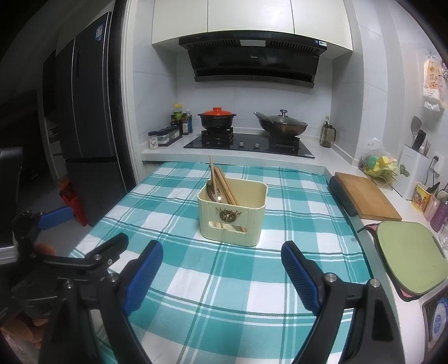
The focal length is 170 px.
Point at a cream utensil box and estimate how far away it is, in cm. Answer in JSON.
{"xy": [251, 193], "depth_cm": 47.9}
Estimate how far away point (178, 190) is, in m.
0.667
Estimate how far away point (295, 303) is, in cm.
27.9
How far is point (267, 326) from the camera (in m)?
0.243
